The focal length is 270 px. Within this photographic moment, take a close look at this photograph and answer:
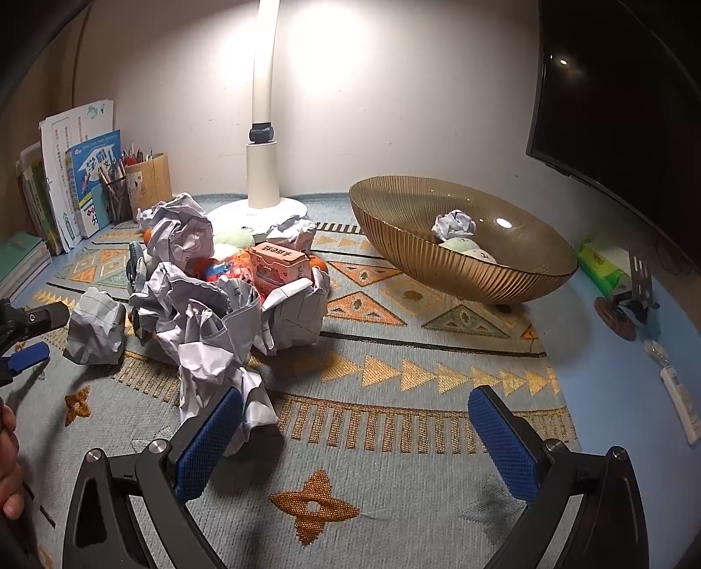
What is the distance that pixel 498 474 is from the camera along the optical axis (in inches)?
4.85

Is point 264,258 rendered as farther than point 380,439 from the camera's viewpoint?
Yes

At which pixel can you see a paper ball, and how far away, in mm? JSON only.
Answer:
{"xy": [454, 224], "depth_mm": 317}

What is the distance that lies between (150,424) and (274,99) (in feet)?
1.49

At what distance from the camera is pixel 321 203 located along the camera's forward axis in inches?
16.57

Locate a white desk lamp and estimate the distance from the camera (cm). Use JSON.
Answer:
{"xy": [263, 131], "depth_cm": 30.0}

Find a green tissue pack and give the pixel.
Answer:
(607, 265)

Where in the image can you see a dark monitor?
(614, 88)

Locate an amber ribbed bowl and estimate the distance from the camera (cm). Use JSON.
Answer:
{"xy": [465, 267], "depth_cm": 17.5}

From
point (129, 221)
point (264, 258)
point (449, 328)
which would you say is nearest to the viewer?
point (264, 258)

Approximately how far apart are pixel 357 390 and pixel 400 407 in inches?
1.17

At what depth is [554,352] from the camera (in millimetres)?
205

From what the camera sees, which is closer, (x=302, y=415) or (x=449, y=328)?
(x=302, y=415)

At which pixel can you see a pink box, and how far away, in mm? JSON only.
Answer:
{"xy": [278, 263], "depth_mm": 180}

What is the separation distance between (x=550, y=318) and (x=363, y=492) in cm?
26.4

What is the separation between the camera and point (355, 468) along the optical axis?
129 mm

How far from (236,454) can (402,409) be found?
104mm

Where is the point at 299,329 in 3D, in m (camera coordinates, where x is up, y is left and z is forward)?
(-0.012, 0.035, 0.172)

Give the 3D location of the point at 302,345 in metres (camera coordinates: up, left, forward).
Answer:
(-0.025, 0.037, 0.189)

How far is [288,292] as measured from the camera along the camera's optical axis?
0.15 metres

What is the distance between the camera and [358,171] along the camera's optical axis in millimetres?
390

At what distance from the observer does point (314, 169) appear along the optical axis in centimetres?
39.4

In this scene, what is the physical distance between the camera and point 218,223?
321 mm
